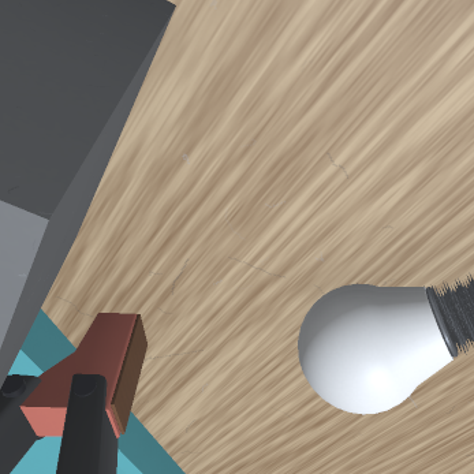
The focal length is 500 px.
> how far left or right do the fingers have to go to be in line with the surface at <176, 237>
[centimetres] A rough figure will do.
Left 4 cm.
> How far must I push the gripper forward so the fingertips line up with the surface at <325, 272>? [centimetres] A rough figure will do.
Roughly 1 cm.
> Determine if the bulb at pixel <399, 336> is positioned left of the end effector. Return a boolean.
False
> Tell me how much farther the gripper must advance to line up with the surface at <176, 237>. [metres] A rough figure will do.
Roughly 0.01 m.
